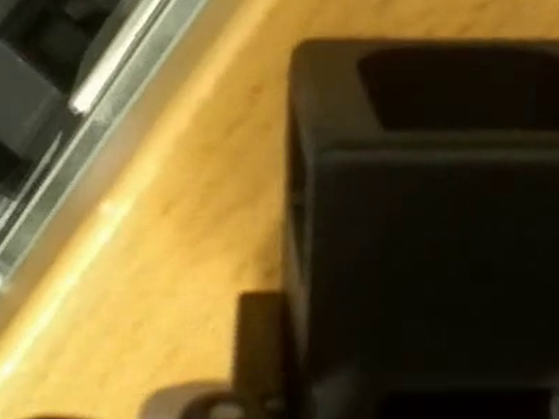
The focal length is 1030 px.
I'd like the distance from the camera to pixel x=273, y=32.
0.152 m

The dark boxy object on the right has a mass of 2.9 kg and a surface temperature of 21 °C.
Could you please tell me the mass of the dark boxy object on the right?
2.9 kg

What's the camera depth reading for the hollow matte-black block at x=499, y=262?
0.120 m

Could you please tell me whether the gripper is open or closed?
That can't be told from this photo, as the gripper's jaws aren't clearly visible.

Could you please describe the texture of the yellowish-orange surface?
It looks slightly mottled and uneven, with faint darker patches.

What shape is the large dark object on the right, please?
It is boxy, with straight sides and a slightly rounded corner.

